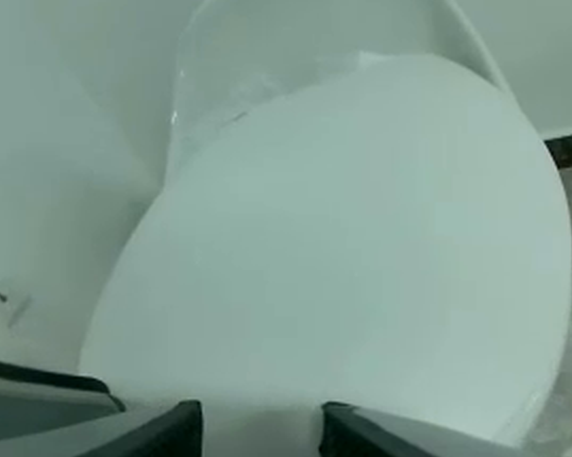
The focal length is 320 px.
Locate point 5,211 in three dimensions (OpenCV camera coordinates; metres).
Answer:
(-0.640, -0.044, 0.587)

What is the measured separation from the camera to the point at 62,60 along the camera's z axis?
0.74 metres

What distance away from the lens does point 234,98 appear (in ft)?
1.50

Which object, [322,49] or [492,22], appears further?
[492,22]

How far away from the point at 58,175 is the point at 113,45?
1.251 ft

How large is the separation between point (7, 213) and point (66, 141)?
0.851 ft

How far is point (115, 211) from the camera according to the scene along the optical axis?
0.87 m

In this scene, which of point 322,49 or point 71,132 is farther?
point 71,132

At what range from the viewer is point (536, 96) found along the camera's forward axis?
2.009ft

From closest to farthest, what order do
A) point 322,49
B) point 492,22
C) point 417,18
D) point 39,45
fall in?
1. point 417,18
2. point 322,49
3. point 492,22
4. point 39,45

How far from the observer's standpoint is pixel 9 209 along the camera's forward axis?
23.47 inches

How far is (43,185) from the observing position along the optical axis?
2.225ft

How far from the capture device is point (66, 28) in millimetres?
713

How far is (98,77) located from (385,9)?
0.83m

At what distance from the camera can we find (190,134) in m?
0.46

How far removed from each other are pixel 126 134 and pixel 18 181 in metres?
0.38

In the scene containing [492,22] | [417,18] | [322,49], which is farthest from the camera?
[492,22]

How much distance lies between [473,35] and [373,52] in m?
0.13

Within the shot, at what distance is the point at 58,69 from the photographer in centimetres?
72.8

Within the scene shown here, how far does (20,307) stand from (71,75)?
648 millimetres

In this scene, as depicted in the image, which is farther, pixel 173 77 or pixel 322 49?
pixel 173 77

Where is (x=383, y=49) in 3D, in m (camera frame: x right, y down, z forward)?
(0.127, -0.229, 0.378)

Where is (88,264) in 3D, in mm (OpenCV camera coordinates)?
(-525, 94, 763)
